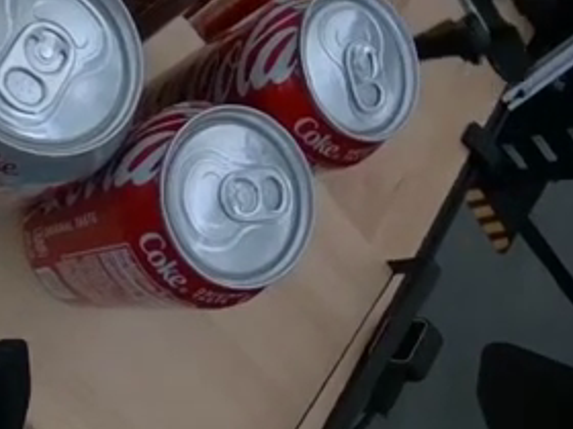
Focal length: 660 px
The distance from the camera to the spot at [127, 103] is 0.18 m.
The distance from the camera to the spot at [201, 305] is 0.20 m.
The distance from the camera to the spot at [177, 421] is 0.30 m.
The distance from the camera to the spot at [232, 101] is 0.23 m.
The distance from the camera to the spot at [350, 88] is 0.23 m.
